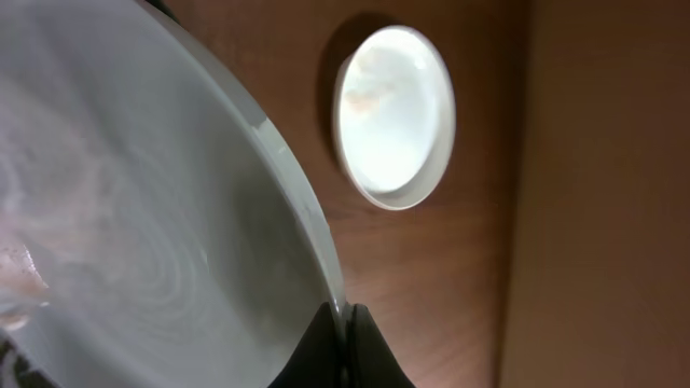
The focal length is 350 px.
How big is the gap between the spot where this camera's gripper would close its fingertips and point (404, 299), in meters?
0.362

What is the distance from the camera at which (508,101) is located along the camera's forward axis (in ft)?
1.861

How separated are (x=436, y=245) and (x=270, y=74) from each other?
0.309 metres

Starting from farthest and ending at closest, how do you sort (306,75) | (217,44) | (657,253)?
(657,253) > (306,75) > (217,44)

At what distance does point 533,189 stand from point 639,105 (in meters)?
0.188

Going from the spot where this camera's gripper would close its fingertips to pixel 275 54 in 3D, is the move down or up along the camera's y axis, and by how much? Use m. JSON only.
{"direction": "up", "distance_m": 0.148}

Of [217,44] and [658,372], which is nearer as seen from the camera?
[217,44]

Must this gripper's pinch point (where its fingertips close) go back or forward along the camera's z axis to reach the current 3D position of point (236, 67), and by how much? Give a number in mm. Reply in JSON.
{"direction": "forward", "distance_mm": 171}

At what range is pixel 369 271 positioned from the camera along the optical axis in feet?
1.264

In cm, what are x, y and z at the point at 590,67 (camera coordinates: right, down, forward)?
(38.4, -19.4, 53.5)

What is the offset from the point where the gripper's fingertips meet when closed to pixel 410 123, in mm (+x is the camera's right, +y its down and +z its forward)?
(78, -114, 304)

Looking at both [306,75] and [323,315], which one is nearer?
[323,315]

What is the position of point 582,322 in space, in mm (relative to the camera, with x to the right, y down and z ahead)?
(389, 210, 560)

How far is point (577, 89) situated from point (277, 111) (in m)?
0.508

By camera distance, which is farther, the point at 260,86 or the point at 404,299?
the point at 404,299

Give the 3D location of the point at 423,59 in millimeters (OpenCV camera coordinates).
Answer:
(90, -147, 386)

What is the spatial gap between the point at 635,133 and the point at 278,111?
0.518 metres

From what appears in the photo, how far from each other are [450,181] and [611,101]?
0.941 ft

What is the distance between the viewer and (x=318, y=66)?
31.6 cm

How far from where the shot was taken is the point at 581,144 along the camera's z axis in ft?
1.802

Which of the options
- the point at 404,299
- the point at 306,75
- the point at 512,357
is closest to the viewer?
the point at 306,75

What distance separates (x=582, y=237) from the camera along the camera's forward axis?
1.818ft

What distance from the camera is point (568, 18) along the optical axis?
55.3 cm

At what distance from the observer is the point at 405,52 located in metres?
0.371

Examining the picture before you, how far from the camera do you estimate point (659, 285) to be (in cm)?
48.8

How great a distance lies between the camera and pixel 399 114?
15.15 inches

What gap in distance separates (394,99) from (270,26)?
152 mm
